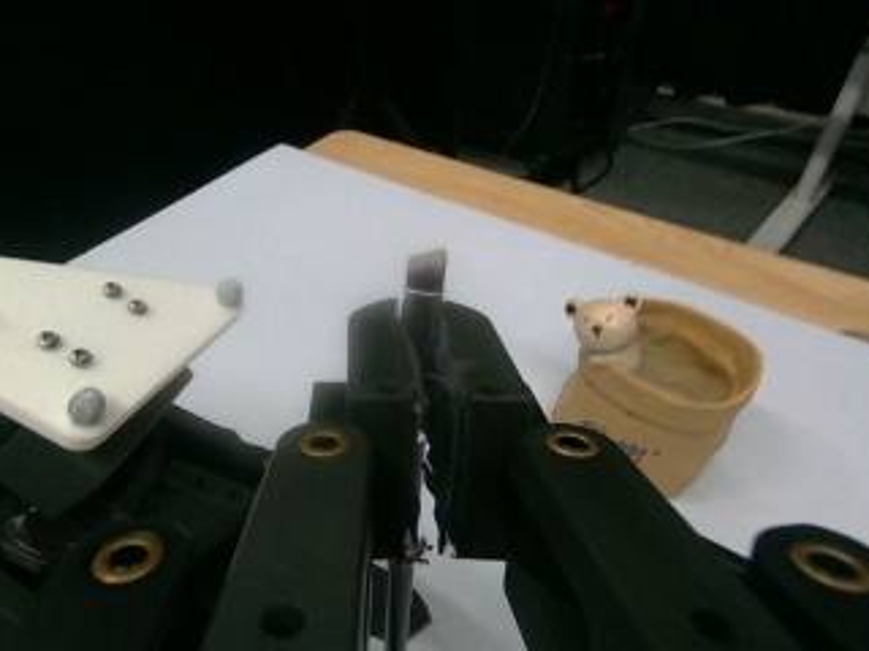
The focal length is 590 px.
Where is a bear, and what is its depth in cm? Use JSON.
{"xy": [606, 318], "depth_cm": 26.7}
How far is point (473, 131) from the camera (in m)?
1.75
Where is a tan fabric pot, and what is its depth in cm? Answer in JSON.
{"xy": [666, 405], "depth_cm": 26.2}
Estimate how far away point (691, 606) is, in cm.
5.0
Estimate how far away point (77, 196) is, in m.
1.14
